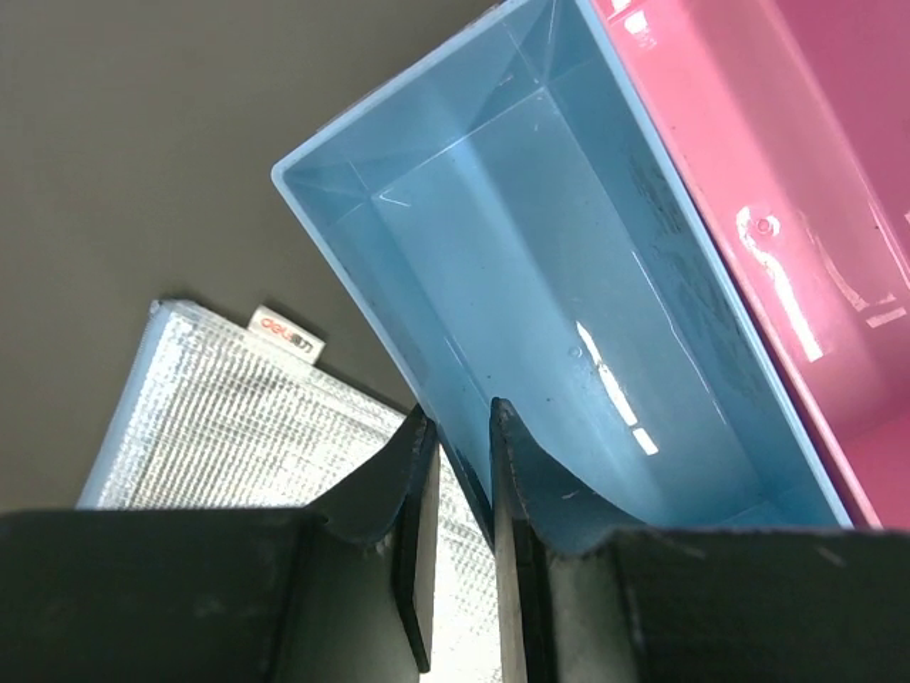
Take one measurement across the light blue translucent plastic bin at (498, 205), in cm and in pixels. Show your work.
True size ≈ 7.7 cm
Opposite edges: (418, 397), (711, 246)
Apparent size = √((711 - 418)² + (397 - 246)²) = 330 px
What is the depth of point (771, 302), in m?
0.180
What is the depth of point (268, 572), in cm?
3.3
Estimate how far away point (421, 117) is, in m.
0.143
